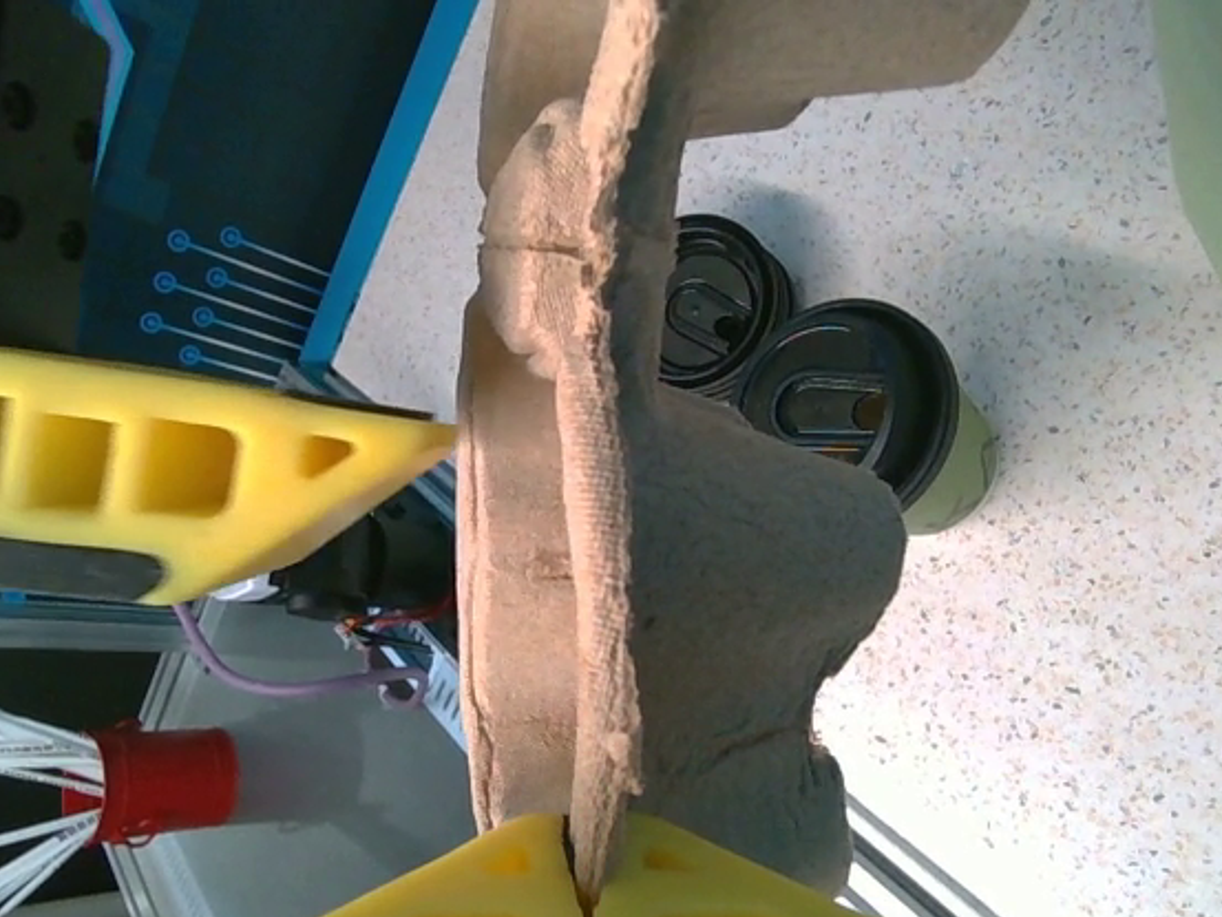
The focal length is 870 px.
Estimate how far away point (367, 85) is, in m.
0.747
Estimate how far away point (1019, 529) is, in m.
0.375
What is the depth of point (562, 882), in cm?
7.4
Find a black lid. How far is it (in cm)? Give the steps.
Pixel: (851, 381)
Opposite edges: (769, 338), (953, 434)
Apparent size = √((953 − 769)² + (434 − 338)²) = 208 px
True size ≈ 7.6 cm
Distance from the camera = focal length × true size / apparent size = 870 × 7.6 / 208 = 31.8 cm
